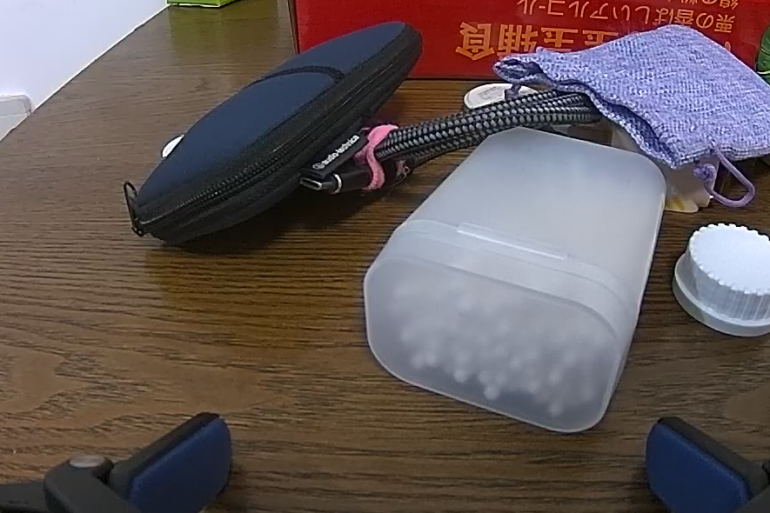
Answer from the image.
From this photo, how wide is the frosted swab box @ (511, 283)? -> About 6.1 cm.
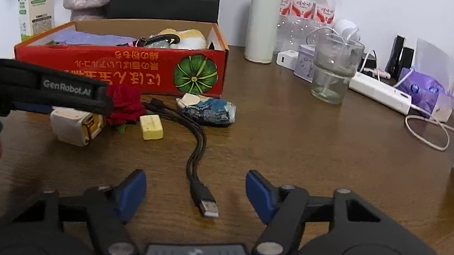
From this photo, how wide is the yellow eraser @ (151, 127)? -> About 2.3 cm.
